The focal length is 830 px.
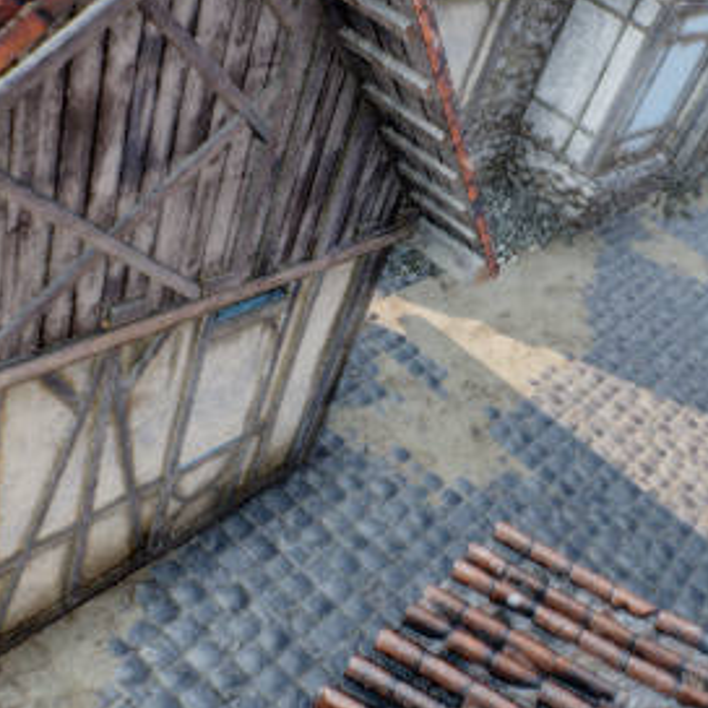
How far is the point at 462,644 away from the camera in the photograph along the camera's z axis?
346 cm

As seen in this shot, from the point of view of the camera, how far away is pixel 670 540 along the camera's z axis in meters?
8.99

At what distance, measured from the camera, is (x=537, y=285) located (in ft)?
40.6

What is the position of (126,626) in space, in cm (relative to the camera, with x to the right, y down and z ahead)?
(-169, 206, 663)

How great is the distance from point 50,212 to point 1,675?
394 centimetres

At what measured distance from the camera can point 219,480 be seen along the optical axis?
283 inches

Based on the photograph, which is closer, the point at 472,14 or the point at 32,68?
the point at 32,68

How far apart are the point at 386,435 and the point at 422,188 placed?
3.94m

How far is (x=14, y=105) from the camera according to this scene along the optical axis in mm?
3161

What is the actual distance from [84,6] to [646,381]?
9.72 m

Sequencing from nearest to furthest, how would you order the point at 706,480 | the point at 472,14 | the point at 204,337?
the point at 204,337 → the point at 706,480 → the point at 472,14

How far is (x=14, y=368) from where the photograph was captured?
4.03 m

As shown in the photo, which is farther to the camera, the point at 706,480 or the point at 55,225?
the point at 706,480

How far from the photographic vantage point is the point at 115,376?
201 inches

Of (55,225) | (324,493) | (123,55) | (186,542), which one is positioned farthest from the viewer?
(324,493)

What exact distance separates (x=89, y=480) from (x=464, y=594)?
2866 mm

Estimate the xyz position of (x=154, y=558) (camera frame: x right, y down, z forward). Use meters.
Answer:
(-1.58, 1.66, 7.08)

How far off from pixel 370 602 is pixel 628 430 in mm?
4599

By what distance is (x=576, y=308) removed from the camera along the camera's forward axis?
12187mm

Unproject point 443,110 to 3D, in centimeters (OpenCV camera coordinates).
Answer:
(46, -122, 412)

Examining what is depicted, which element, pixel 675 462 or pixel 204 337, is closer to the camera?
pixel 204 337

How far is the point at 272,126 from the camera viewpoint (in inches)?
168

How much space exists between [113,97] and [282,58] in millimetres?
922
